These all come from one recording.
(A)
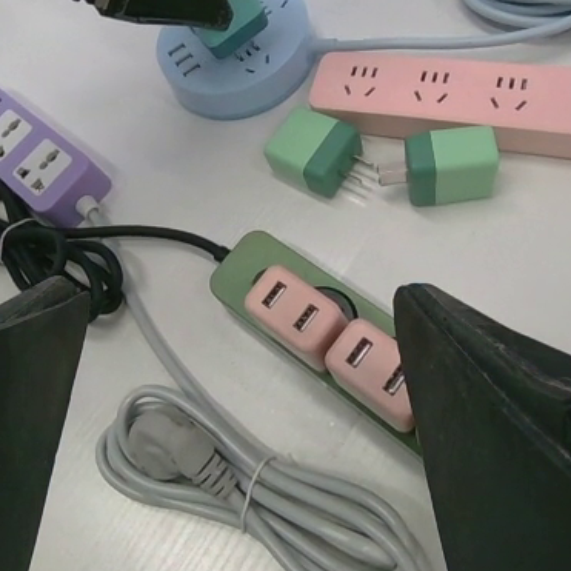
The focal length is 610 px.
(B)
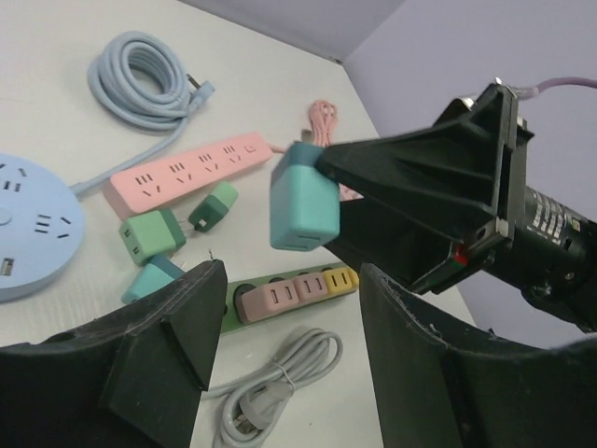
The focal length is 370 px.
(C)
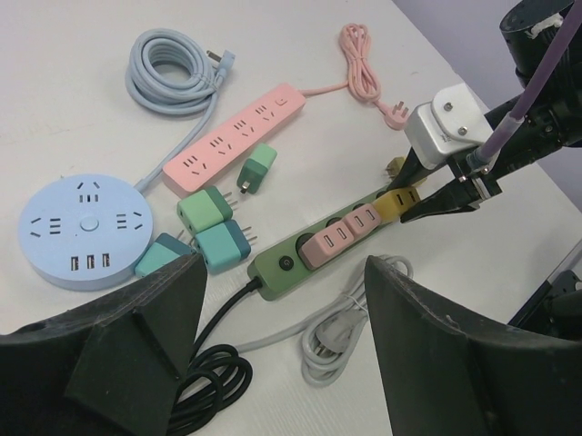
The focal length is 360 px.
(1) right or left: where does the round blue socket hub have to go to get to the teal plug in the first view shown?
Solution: Right
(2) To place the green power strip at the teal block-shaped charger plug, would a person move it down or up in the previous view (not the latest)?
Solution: Up
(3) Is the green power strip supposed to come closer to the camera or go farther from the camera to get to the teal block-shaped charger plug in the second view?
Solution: Closer
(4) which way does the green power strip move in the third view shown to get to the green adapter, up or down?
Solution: Up
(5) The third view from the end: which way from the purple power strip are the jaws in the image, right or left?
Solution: Right
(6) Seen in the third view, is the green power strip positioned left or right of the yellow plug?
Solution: Left
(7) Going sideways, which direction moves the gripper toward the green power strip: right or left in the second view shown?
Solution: Left
